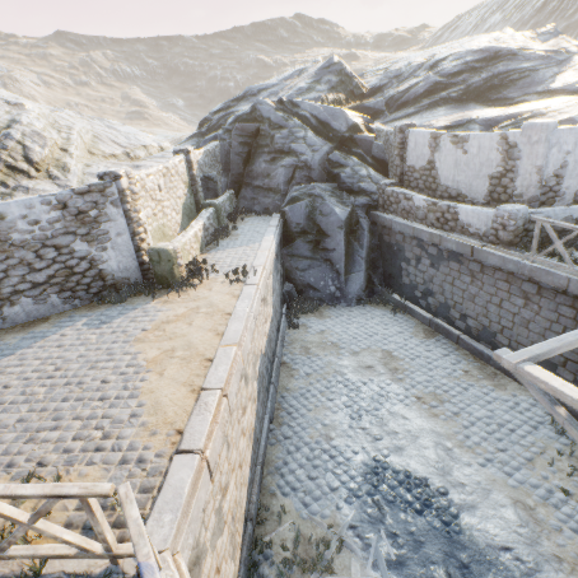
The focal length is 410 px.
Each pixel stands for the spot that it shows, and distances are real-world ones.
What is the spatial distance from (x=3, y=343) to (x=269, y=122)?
14316 millimetres

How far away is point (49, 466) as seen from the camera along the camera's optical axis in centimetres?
574

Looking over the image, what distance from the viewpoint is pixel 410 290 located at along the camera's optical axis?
15744 millimetres

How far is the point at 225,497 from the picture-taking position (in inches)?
256

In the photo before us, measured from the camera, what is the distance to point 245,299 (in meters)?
10.2

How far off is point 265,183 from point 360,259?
5.86 meters

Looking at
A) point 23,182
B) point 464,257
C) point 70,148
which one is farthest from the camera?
point 70,148

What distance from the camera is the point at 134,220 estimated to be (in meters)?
11.3

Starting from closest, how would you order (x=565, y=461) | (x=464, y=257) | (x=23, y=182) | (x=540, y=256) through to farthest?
(x=565, y=461)
(x=540, y=256)
(x=464, y=257)
(x=23, y=182)

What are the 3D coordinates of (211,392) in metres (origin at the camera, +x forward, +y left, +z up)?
(6.75, 1.29, -1.76)

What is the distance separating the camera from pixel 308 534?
25.4 ft

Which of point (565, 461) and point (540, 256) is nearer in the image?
point (565, 461)

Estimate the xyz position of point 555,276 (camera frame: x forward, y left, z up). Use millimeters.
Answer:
(10061, -6626, 272)

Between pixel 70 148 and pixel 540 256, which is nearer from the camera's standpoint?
pixel 540 256

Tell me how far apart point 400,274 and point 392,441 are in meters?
8.05

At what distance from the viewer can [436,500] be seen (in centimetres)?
811

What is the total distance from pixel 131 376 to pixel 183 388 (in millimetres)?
1270

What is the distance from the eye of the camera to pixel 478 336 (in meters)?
12.7

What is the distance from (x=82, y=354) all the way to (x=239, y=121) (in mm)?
15755

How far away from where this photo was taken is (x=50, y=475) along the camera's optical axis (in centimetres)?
558

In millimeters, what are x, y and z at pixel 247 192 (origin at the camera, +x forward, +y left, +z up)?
(20194, 1981, 4569)

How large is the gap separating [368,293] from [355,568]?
1153cm
